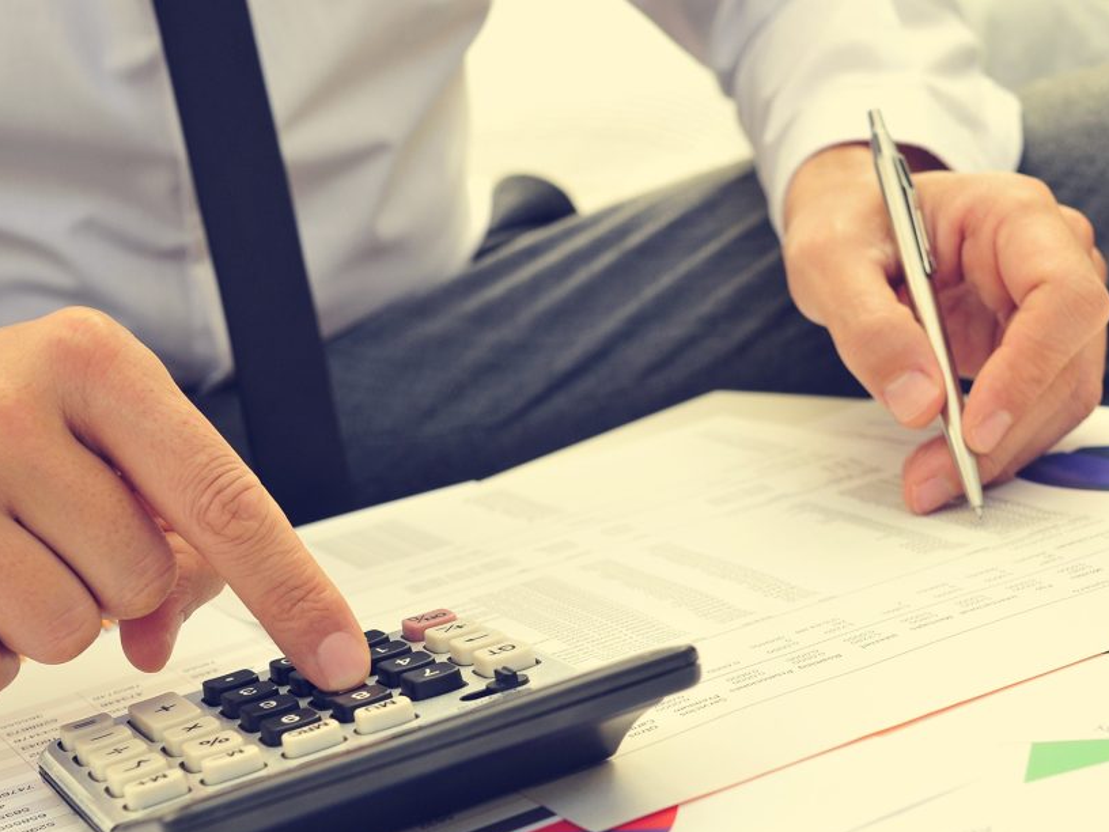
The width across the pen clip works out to 0.4 centimeters.
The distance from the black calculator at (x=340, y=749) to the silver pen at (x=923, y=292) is 25.0 centimeters.
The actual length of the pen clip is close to 3.7 centimeters.
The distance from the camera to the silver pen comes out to 62.1 centimeters.
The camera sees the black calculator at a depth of 45.9 centimeters.
